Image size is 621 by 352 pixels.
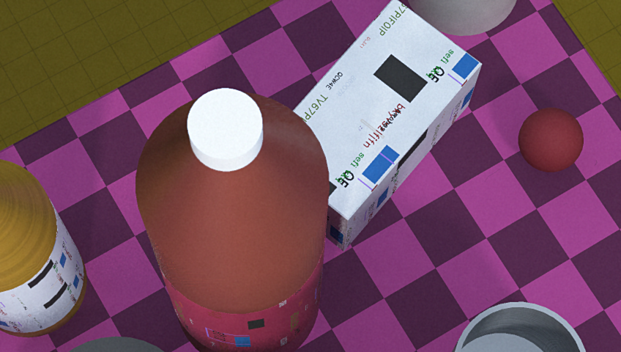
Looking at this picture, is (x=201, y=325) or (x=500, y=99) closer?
(x=201, y=325)

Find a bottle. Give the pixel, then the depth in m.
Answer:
[237,220], 0.612 m

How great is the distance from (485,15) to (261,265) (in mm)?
326

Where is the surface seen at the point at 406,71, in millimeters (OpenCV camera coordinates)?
(56, -61, 842)

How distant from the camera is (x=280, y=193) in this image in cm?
61.6

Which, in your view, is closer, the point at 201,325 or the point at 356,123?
the point at 201,325

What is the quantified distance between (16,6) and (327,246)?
0.86m

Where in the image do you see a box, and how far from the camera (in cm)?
(384,112), 83.4 cm

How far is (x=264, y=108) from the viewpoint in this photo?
0.63 meters

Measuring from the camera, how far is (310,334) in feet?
2.84

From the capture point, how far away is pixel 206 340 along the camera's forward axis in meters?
0.80

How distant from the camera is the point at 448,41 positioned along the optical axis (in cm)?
84.8

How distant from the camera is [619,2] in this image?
1.65 meters

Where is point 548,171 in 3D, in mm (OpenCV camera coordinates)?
(146, -2, 883)

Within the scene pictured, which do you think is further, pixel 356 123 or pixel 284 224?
pixel 356 123

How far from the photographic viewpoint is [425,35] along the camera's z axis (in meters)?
0.85

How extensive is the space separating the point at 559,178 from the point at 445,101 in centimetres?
10.8

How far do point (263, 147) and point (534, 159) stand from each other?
31.8 cm

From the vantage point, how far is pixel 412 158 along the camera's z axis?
864 mm
